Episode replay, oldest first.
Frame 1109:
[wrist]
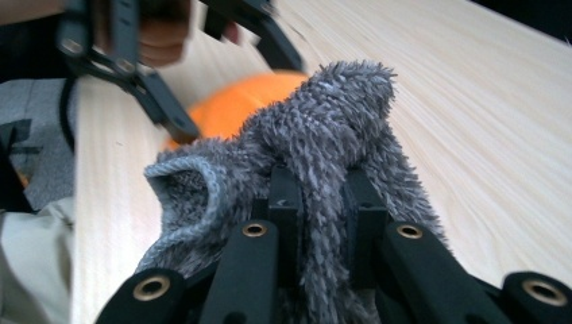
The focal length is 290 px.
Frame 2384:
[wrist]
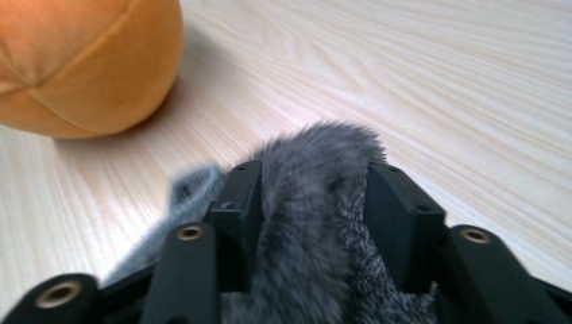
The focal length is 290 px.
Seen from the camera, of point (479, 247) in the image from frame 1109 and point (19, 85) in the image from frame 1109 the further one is point (19, 85) in the image from frame 1109.
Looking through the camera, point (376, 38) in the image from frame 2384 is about 232 millimetres away.
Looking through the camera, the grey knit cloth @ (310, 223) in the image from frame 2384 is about 89 millimetres away.
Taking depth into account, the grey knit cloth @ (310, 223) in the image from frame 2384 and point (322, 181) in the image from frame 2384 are 16 millimetres apart.
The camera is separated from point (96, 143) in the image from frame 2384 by 195 millimetres.
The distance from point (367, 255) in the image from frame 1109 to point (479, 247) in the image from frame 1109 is 161 millimetres.
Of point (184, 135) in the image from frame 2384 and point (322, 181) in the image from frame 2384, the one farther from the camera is point (184, 135) in the image from frame 2384.
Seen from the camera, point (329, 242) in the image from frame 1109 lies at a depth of 76 millimetres.
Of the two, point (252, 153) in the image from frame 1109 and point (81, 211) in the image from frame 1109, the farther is point (81, 211) in the image from frame 1109.
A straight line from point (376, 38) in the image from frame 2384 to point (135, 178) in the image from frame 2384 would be 203 millimetres long.
